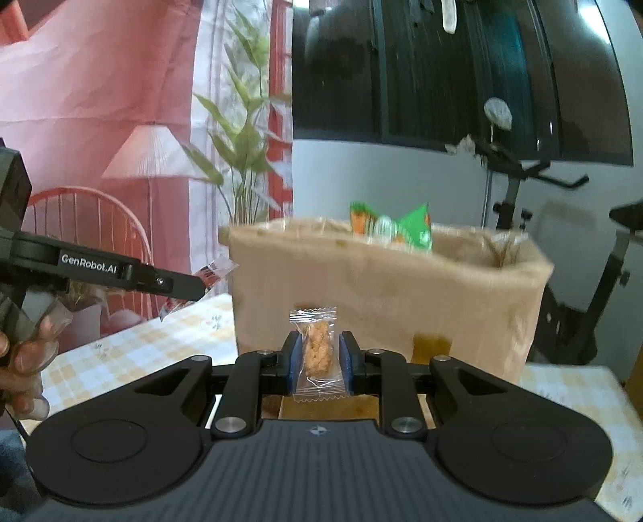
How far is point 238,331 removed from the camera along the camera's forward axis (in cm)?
32.2

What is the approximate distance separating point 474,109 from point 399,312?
6.063 feet

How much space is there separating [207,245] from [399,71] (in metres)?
1.40

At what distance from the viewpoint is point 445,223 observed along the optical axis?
1.44 m

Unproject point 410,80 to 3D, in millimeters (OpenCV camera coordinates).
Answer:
(517, -1024, 1383)

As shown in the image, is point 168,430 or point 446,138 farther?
point 446,138

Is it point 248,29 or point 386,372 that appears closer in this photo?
point 386,372

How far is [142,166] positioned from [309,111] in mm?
989

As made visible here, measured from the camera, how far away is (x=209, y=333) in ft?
1.73

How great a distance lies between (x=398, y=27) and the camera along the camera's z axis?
127.9cm

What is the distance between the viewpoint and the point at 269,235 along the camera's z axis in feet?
0.88

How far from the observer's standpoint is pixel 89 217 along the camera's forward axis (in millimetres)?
459

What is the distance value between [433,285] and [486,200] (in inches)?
63.07

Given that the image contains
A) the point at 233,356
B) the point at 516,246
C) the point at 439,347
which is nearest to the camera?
the point at 439,347

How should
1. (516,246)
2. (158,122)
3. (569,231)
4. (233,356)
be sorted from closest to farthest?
(516,246)
(233,356)
(158,122)
(569,231)

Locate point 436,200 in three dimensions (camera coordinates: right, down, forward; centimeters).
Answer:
(59.3, -32.3, 140.1)

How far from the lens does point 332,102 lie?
1330 mm

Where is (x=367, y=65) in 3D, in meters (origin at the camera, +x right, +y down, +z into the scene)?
(0.265, -1.054, 1.320)

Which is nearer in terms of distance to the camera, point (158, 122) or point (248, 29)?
point (158, 122)

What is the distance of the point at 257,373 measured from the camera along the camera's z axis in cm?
8.2

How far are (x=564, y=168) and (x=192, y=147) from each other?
1452 mm

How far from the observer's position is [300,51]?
1.22 metres

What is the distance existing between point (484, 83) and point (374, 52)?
746mm
